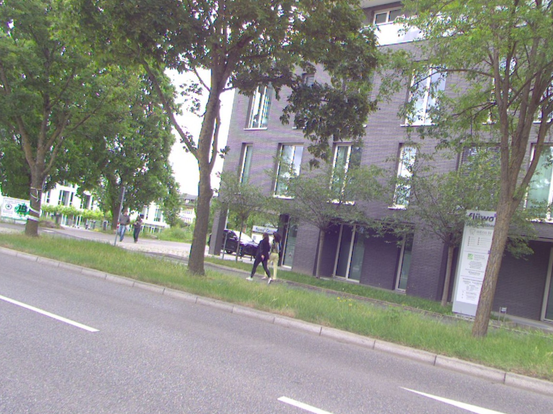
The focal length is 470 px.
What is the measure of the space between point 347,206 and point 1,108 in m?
13.0

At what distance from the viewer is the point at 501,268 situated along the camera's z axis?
27.1ft

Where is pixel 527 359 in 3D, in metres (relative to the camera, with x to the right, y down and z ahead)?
(3.78, 2.20, 6.58)

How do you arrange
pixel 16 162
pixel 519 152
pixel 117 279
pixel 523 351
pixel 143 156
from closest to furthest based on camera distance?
pixel 523 351, pixel 519 152, pixel 117 279, pixel 16 162, pixel 143 156

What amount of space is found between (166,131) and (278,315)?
31949 millimetres

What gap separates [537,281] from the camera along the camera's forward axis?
54.1 feet

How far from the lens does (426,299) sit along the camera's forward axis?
15998mm

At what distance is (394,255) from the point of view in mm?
20714

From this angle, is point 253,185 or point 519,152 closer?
point 519,152

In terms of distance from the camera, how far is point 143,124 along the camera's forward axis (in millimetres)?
36010

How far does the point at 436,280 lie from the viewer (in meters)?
17.8

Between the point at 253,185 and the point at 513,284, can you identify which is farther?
the point at 253,185

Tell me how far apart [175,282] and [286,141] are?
572 inches

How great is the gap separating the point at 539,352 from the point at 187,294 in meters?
6.61

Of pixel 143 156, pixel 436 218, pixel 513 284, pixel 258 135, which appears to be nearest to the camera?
pixel 436 218

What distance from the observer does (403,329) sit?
25.4 feet

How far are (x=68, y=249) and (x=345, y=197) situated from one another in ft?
33.7

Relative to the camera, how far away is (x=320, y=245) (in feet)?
72.5

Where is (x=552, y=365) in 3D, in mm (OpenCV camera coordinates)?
(4036, 2220, 6358)

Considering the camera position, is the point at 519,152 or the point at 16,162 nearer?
the point at 519,152

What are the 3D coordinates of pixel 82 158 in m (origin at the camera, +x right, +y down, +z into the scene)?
(-13.78, -3.27, 36.13)

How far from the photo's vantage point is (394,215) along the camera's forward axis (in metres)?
16.3

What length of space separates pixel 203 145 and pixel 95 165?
26082 millimetres
